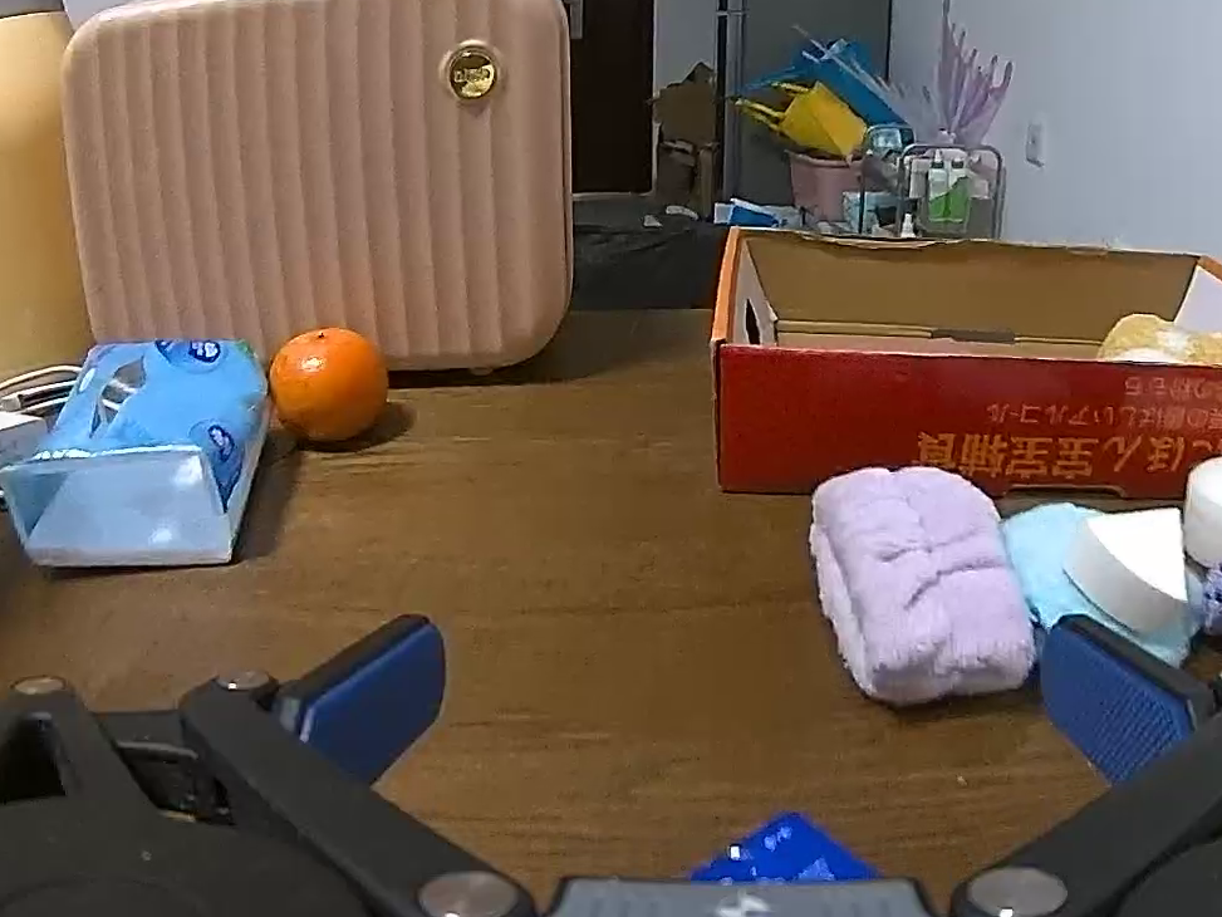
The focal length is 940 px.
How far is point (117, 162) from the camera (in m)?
0.43
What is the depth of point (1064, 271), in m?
0.60
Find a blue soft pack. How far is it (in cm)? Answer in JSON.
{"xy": [140, 469], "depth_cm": 31.8}
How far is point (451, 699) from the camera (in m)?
0.28
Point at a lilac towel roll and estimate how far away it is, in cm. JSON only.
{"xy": [922, 594], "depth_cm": 28.1}
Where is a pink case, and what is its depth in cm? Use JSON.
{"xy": [280, 163], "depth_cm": 45.3}
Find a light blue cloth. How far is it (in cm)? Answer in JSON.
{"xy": [1040, 538], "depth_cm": 31.3}
